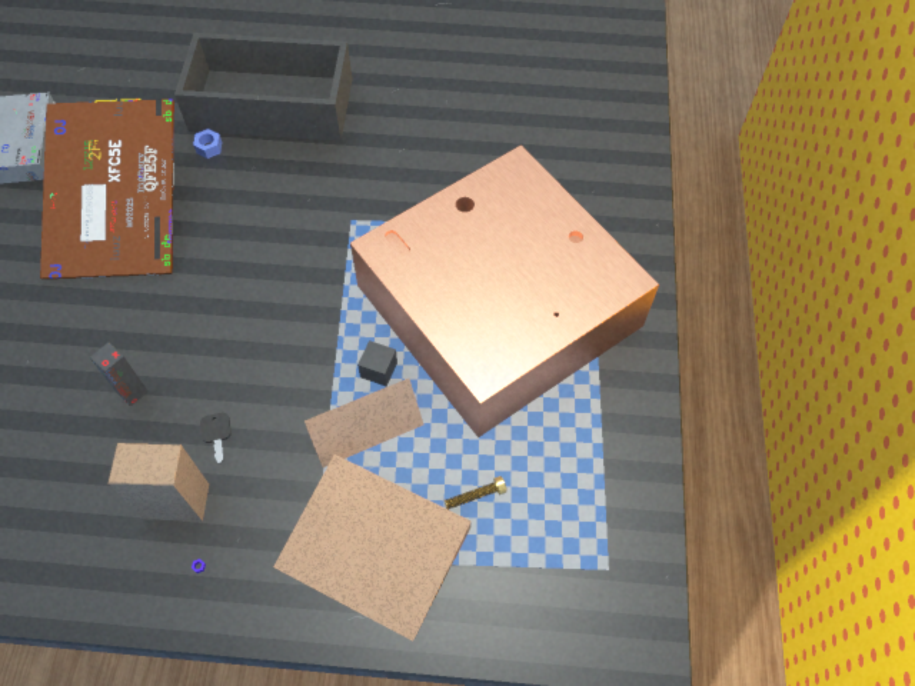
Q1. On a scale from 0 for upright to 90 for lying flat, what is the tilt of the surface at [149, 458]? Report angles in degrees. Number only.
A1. 90

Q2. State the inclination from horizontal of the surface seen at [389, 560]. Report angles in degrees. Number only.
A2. 10

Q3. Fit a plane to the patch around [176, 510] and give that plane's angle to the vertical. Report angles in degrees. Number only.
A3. 0

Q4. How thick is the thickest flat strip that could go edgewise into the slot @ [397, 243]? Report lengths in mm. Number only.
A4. 12

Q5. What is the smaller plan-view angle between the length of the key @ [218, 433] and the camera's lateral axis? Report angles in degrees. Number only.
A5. 77

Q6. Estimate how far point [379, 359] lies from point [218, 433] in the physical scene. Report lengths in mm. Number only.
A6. 159

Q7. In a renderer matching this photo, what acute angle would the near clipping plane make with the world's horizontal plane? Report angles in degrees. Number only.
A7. 29

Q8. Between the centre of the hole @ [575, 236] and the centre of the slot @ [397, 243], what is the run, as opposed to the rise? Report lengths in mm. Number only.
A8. 164

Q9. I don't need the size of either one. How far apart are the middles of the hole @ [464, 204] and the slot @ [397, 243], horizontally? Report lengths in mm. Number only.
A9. 76

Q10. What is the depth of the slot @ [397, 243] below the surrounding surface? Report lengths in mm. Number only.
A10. 4

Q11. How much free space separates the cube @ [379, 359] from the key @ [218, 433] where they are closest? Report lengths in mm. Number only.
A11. 124

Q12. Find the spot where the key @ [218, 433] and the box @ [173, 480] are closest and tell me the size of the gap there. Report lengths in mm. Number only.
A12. 20

